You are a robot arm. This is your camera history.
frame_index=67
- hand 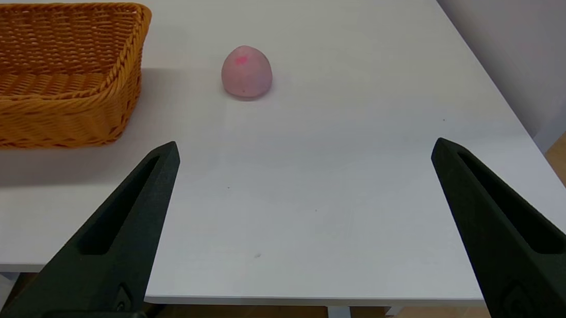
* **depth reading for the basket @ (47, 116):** 302 millimetres
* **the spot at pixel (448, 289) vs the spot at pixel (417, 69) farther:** The spot at pixel (417, 69)
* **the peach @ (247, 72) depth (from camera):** 382 millimetres
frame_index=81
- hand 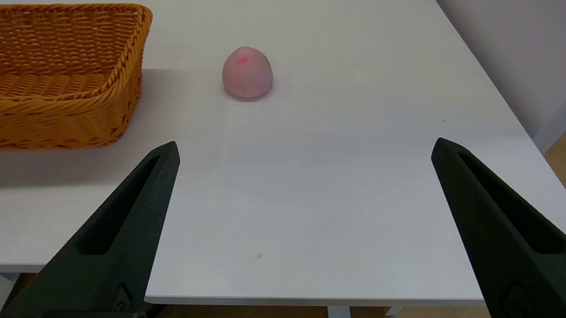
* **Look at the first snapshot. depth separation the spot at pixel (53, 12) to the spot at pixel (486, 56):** 92 millimetres
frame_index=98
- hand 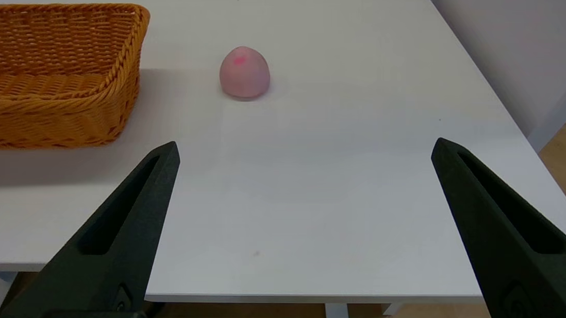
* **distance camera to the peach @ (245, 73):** 384 millimetres
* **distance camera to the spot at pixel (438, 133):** 367 millimetres
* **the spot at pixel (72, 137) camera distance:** 337 millimetres
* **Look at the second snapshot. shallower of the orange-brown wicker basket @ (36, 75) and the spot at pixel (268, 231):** The spot at pixel (268, 231)
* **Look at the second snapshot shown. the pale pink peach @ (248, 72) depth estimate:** 382 millimetres
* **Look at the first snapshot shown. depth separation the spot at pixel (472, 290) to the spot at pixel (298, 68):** 202 millimetres
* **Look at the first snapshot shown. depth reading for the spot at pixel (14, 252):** 272 millimetres
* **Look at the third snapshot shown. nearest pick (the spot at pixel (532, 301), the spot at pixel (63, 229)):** The spot at pixel (532, 301)
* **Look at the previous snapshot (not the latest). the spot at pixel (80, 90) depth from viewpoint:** 413 millimetres
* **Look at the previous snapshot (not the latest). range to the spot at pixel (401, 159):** 339 millimetres
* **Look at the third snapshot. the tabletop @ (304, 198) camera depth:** 309 millimetres
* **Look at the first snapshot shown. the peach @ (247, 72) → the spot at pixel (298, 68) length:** 95 millimetres
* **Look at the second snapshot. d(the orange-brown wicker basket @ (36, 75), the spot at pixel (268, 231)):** 391 millimetres
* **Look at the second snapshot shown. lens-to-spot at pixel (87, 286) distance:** 65 millimetres
